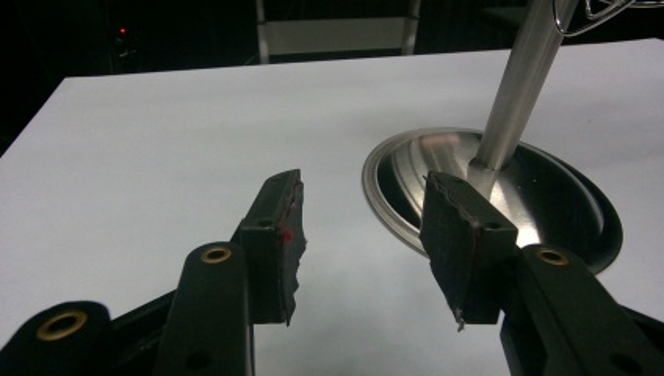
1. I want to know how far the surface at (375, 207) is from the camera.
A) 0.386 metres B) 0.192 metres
B
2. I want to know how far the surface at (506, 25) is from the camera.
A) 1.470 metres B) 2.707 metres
A
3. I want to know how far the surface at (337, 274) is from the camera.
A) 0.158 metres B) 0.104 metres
A
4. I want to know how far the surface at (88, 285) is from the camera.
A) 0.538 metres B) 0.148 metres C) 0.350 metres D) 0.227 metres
B
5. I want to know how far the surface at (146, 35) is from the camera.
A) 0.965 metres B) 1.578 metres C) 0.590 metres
B
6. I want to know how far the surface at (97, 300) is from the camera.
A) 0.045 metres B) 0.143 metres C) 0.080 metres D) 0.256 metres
B
